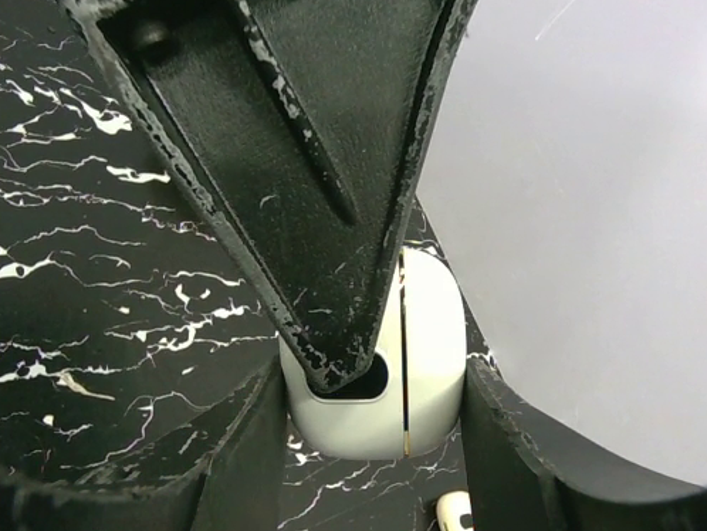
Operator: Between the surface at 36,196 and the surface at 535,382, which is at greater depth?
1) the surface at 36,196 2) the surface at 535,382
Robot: 2
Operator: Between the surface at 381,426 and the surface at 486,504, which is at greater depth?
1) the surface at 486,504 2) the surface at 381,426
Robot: 2
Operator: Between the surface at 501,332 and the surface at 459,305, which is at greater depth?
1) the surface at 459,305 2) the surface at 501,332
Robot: 2
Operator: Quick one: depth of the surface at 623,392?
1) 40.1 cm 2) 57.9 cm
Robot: 2
